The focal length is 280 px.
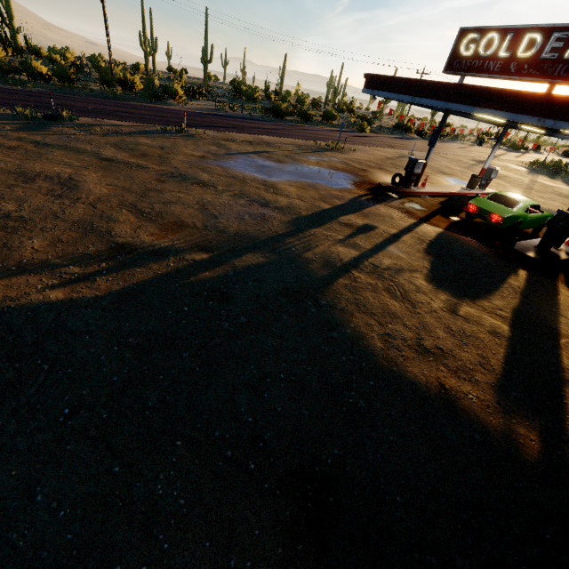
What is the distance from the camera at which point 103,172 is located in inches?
411

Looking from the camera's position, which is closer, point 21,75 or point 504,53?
point 504,53

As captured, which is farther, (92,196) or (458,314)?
(92,196)

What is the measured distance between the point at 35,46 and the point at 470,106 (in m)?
57.8

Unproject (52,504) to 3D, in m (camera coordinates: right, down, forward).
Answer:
(-2.33, 2.20, 2.85)

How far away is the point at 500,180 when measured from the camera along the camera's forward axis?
25.3 meters

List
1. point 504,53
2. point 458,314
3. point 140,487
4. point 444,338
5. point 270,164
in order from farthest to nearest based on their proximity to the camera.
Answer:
point 270,164
point 504,53
point 458,314
point 444,338
point 140,487

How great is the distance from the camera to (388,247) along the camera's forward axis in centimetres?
923

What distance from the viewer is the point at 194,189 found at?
10492 mm

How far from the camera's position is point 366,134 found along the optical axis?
1363 inches

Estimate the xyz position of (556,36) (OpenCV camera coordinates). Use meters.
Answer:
(9.11, -8.30, 9.54)

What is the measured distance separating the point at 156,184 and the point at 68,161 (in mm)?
3589

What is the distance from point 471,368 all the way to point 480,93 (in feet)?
32.8

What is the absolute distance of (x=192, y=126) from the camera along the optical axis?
63.3ft

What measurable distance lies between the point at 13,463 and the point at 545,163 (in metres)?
52.7

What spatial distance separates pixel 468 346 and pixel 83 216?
386 inches

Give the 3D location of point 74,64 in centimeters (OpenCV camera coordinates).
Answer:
(-2531, -2649, 3425)

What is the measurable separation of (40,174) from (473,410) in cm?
1314

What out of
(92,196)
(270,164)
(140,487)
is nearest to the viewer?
(140,487)

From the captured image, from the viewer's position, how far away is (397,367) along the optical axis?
5121 mm

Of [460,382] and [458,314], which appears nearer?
[460,382]

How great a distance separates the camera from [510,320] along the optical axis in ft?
22.9

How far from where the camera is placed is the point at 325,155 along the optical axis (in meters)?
19.9
